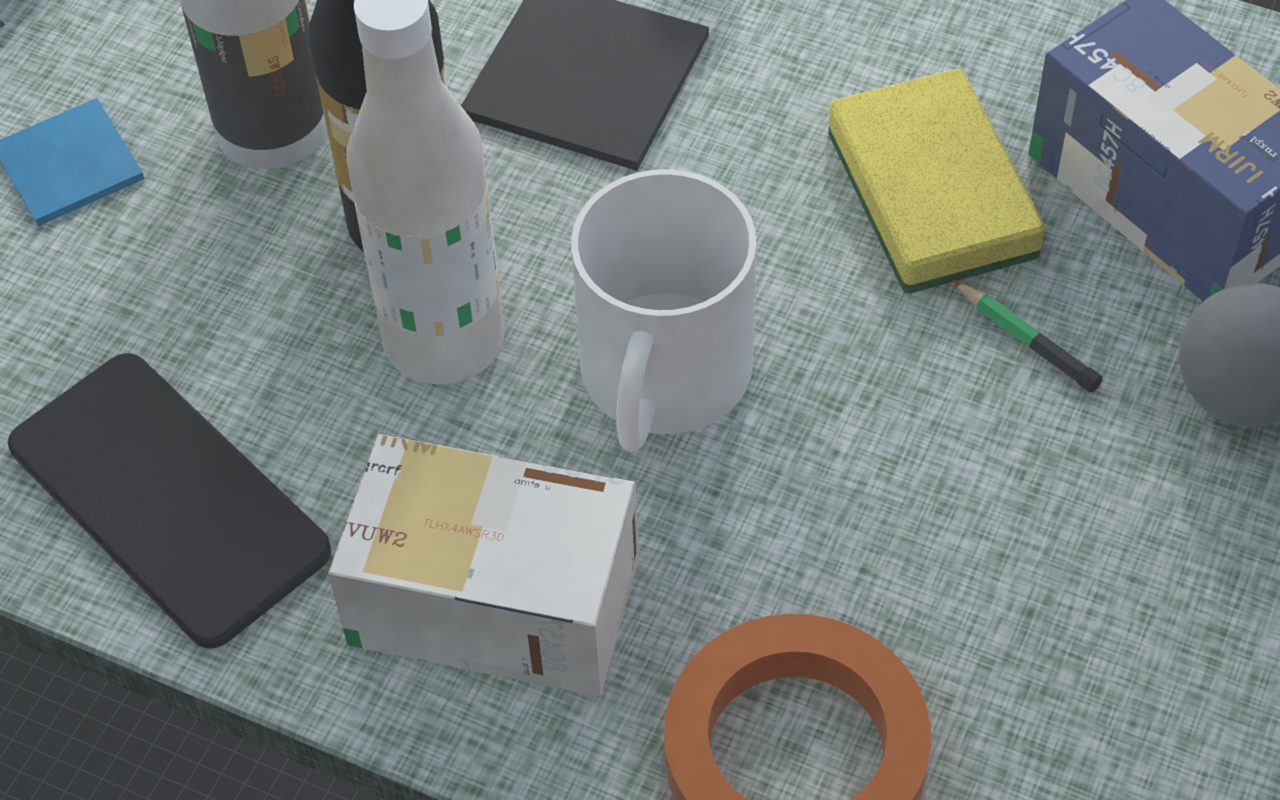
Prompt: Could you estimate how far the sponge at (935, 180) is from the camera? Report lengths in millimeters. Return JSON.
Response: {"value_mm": 1167}

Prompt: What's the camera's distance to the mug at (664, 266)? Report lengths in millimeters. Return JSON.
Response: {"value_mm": 1140}

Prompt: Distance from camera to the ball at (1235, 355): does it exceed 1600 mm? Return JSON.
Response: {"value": false}

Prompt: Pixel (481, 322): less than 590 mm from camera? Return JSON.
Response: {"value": false}

